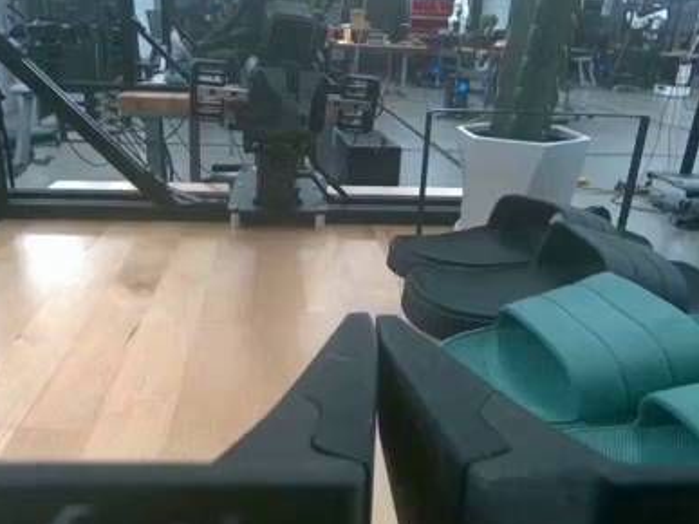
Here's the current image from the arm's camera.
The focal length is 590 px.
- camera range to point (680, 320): 31.1 cm.
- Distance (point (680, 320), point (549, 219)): 20.1 cm.
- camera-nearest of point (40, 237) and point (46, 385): Point (46, 385).
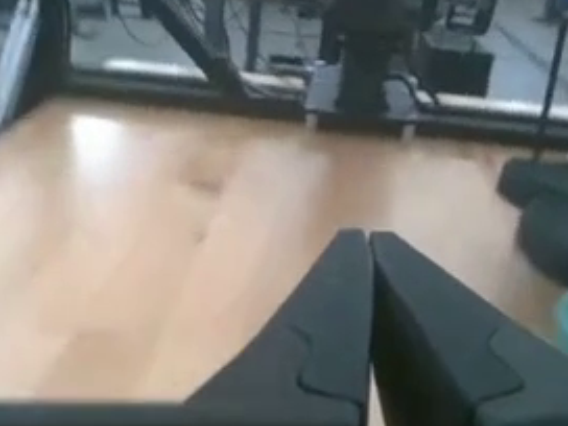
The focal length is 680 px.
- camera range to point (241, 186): 58.4 cm.
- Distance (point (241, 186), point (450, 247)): 18.2 cm.
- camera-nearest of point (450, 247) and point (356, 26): Point (450, 247).
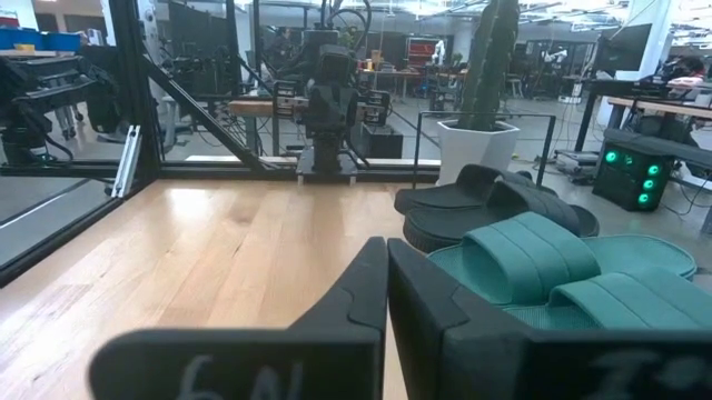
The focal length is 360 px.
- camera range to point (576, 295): 25.8 cm.
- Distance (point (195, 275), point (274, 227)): 14.7 cm.
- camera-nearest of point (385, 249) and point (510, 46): Point (385, 249).
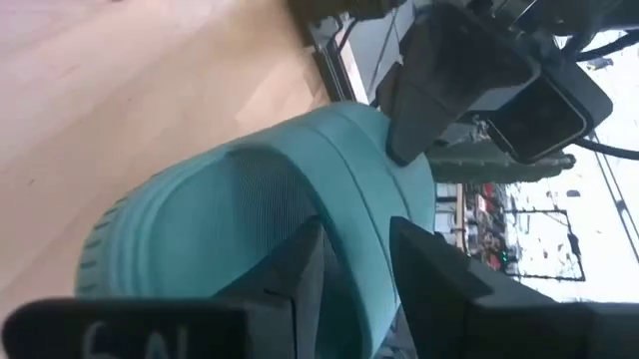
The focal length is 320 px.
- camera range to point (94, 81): 24.0 cm.
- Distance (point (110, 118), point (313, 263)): 24.1 cm.
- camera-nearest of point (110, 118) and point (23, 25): Point (23, 25).
